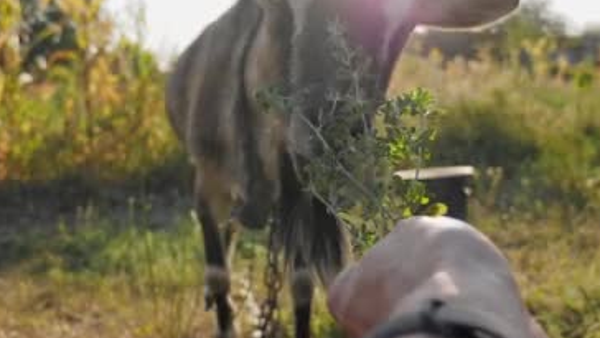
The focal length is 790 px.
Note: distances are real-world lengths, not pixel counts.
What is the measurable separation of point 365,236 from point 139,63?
6254 mm

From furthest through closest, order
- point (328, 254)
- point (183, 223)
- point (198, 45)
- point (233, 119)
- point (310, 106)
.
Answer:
1. point (183, 223)
2. point (198, 45)
3. point (233, 119)
4. point (328, 254)
5. point (310, 106)

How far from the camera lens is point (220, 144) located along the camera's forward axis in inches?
148

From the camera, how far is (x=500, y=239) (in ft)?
18.6

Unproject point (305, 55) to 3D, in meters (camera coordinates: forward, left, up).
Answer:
(2.55, -0.02, 0.37)

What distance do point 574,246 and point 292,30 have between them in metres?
3.37

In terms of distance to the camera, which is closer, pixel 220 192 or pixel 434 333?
pixel 434 333

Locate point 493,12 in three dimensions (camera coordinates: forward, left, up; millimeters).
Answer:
(3209, -773, 627)

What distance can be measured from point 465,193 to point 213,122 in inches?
65.0

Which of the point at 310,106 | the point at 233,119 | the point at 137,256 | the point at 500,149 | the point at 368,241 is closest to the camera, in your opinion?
the point at 368,241

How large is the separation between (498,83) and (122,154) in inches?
209

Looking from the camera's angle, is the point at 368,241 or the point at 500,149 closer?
the point at 368,241

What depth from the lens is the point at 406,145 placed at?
1449 millimetres

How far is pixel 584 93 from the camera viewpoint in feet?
37.1

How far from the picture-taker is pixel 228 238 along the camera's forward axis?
475cm

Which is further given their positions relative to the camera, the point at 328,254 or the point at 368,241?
the point at 328,254

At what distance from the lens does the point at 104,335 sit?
154 inches

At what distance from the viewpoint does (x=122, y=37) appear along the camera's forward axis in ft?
23.3

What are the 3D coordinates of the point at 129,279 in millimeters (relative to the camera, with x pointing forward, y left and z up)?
(4768, 1042, -674)

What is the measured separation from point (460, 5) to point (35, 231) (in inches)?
164

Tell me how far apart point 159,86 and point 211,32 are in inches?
134

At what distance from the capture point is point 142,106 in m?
7.24

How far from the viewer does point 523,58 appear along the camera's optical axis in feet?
78.6
